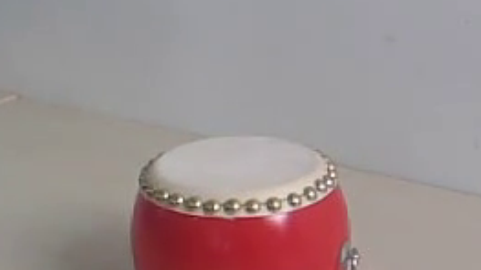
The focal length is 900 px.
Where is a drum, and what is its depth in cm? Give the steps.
Pixel: (245, 256)
Edge pixels: (132, 244), (352, 244)
Size in the image = 352 - 132 = 220 px
True size ≈ 13.5 cm
Distance = focal length × true size / size in the image = 900 × 13.5 / 220 = 55.2 cm
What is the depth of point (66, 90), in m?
1.097
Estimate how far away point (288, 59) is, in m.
0.846
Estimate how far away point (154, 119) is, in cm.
100.6
